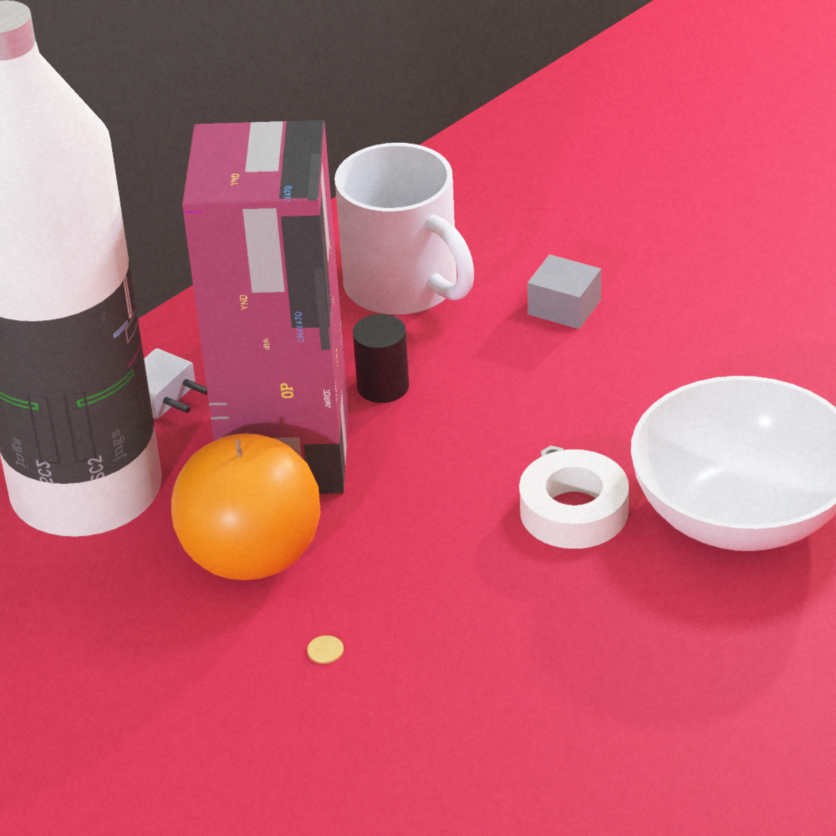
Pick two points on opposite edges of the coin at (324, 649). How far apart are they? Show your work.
Real span ≈ 1.9 cm
Opposite edges: (308, 649), (343, 649)
Span in pixels = 343 - 308 = 35 px
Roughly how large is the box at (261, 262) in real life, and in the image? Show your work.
Real span ≈ 17.9 cm
Opposite edges: (250, 122), (276, 439)
Span in pixels = √((276 - 250)² + (439 - 122)²) = 318 px
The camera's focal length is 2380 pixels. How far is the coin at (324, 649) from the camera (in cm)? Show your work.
Depth = focal length × real span / span in pixels = 2380 × 1.9 / 35 = 129.2 cm
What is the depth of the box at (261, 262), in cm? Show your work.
Depth = focal length × real span / span in pixels = 2380 × 17.9 / 318 = 134.0 cm
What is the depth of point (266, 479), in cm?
126.4
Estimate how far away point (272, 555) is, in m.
1.270
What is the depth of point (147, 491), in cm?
134.9
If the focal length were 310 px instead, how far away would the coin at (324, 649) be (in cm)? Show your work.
Depth = focal length × real span / span in pixels = 310 × 1.9 / 35 = 16.8 cm
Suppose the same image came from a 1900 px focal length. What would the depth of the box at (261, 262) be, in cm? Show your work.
Depth = focal length × real span / span in pixels = 1900 × 17.9 / 318 = 106.9 cm
